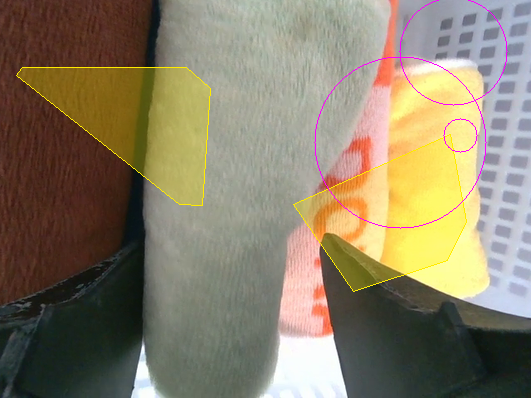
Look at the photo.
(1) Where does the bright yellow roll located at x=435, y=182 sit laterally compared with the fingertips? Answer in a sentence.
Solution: Seen from the wrist camera, the bright yellow roll located at x=435, y=182 is offset from the fingertips by 10.7cm to the right.
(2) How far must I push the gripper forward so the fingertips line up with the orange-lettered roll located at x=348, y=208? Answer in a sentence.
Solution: The gripper's remaining advance to be level with the orange-lettered roll located at x=348, y=208 is 1.6cm.
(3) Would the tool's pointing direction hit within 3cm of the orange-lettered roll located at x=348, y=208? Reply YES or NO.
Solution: NO.
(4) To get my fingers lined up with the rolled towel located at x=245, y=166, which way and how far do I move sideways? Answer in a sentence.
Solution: The arm's lateral step to align the jaws with the rolled towel located at x=245, y=166 is 0.2cm to the right.
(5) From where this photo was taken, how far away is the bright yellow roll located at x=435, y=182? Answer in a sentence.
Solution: The distance between the camera and the bright yellow roll located at x=435, y=182 comes out to 19.4cm.
